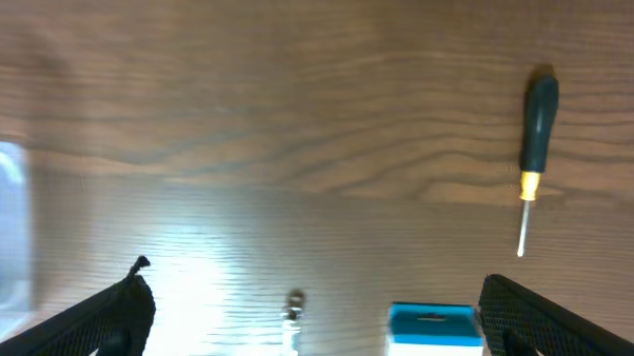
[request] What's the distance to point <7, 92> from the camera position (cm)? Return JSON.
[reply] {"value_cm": 28.0}
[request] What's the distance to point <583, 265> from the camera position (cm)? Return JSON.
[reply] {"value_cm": 30.2}
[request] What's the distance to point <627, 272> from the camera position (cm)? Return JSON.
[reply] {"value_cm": 30.3}
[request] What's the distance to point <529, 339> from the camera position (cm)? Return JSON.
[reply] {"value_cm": 7.4}
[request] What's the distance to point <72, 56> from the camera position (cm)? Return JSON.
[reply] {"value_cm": 27.6}
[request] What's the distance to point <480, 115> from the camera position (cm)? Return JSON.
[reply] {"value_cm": 28.4}
